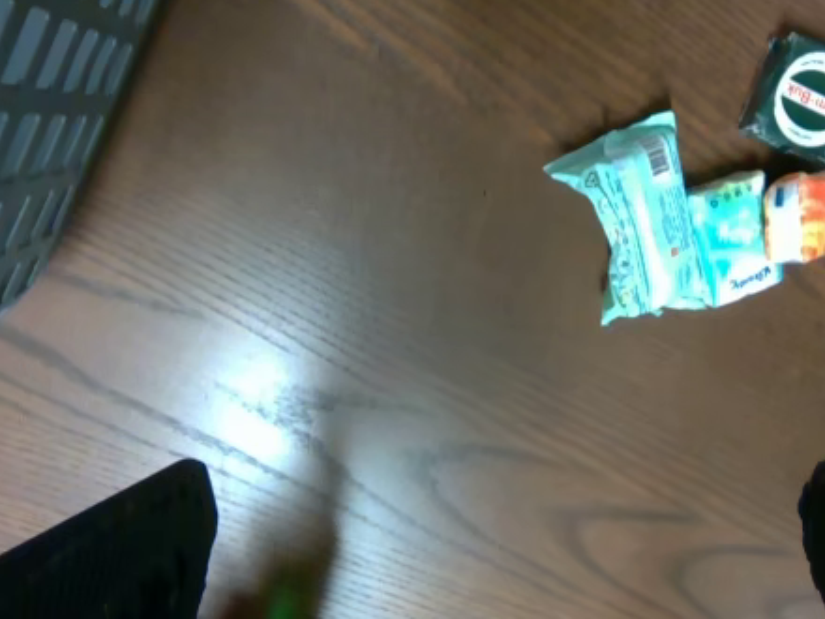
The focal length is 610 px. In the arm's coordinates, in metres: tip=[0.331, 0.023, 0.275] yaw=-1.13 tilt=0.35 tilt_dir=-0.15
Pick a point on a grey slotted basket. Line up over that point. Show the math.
Grey slotted basket: at (25, 15)
Where the gripper would land: (409, 260)
Error right in the picture: about -0.131 m
Error up in the picture: about 0.102 m
Picture right, in the arm's axes = (cos(yaw), sin(yaw)) = (cos(-1.13), sin(-1.13)) = (0.427, -0.904)
Picture up, in the arm's axes = (-sin(yaw), cos(yaw)) = (0.904, 0.427)
Move = error right * picture right + error up * picture up = -0.131 * (0.427, -0.904) + 0.102 * (0.904, 0.427) = (0.036, 0.162) m
New position = tip + move = (0.331, 0.023) + (0.036, 0.162) = (0.367, 0.185) m
Distance to move = sqrt(0.036^2 + 0.162^2) = 0.166 m
Lined up before moving (within 0.02 m)? 0.166 >= 0.02, so no
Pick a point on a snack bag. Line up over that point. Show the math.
Snack bag: at (809, 197)
Where the gripper would land: (409, 260)
Error right in the picture: about 0.230 m
Error up in the picture: about 0.040 m
Picture right, in the arm's axes = (cos(yaw), sin(yaw)) = (cos(-1.13), sin(-1.13)) = (0.427, -0.904)
Picture up, in the arm's axes = (-sin(yaw), cos(yaw)) = (0.904, 0.427)
Move = error right * picture right + error up * picture up = 0.230 * (0.427, -0.904) + 0.040 * (0.904, 0.427) = (0.134, -0.191) m
New position = tip + move = (0.331, 0.023) + (0.134, -0.191) = (0.465, -0.168) m
Distance to move = sqrt(0.134^2 + (-0.191)^2) = 0.233 m
Lined up before moving (within 0.02 m)? 0.233 >= 0.02, so no
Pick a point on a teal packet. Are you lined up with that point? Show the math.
Teal packet: at (621, 169)
Where the gripper would land: (409, 260)
Error right in the picture: about 0.118 m
Error up in the picture: about 0.055 m
Picture right, in the arm's axes = (cos(yaw), sin(yaw)) = (cos(-1.13), sin(-1.13)) = (0.427, -0.904)
Picture up, in the arm's axes = (-sin(yaw), cos(yaw)) = (0.904, 0.427)
Move = error right * picture right + error up * picture up = 0.118 * (0.427, -0.904) + 0.055 * (0.904, 0.427) = (0.100, -0.083) m
New position = tip + move = (0.331, 0.023) + (0.100, -0.083) = (0.431, -0.060) m
Distance to move = sqrt(0.100^2 + (-0.083)^2) = 0.130 m
Lined up (within 0.02 m)? 0.130 >= 0.02, so no
